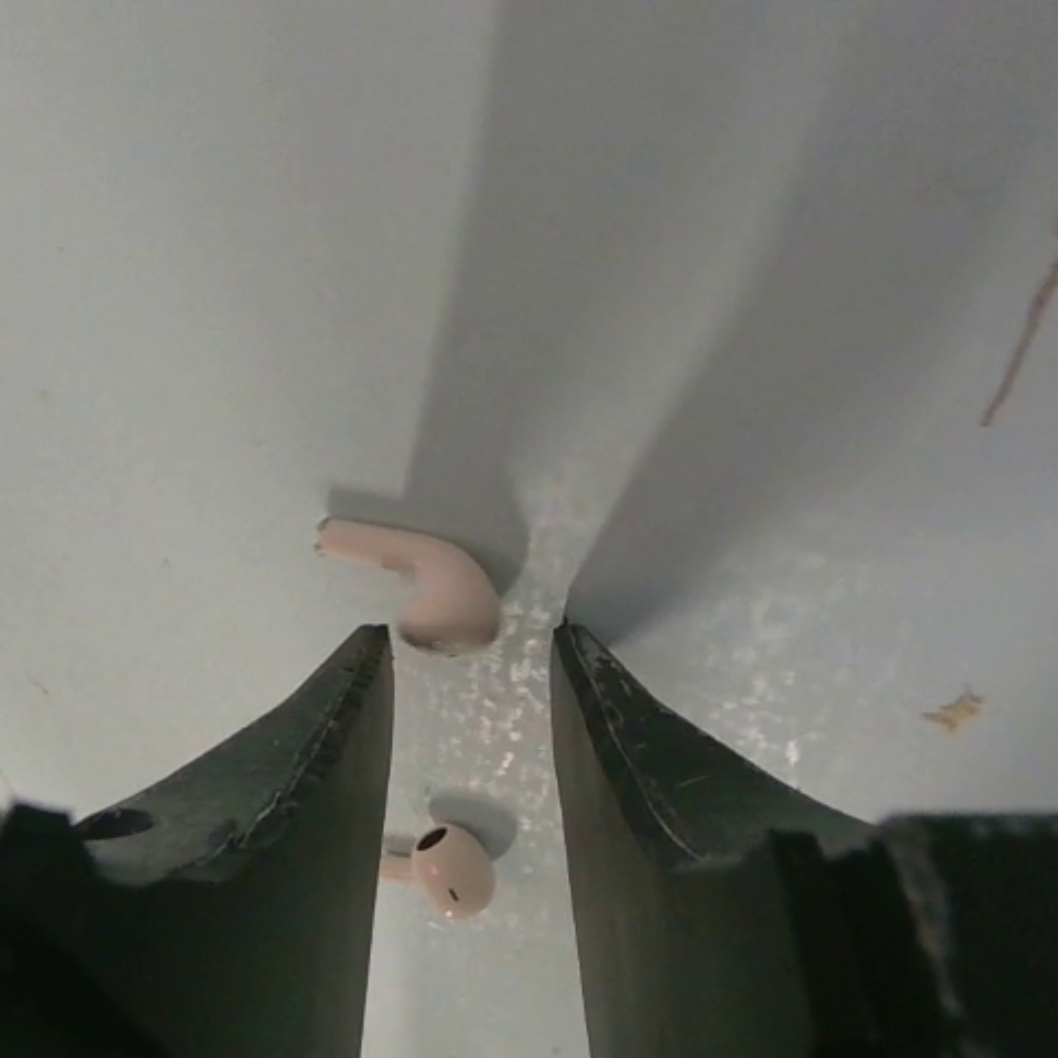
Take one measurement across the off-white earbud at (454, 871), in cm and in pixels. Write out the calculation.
Real span ≈ 1.8 cm
Edge pixels: (414, 846), (492, 896)
Span in the image = √((492 - 414)² + (896 - 846)²) = 93 px
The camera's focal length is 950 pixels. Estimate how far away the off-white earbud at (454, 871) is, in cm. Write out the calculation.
Depth = focal length · real span / span in the image = 950 · 1.8 / 93 = 18.4 cm
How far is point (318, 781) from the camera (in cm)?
8.5
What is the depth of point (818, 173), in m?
0.10
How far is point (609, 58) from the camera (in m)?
0.10
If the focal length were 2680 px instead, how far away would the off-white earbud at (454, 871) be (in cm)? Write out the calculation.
Depth = focal length · real span / span in the image = 2680 · 1.8 / 93 = 51.9 cm
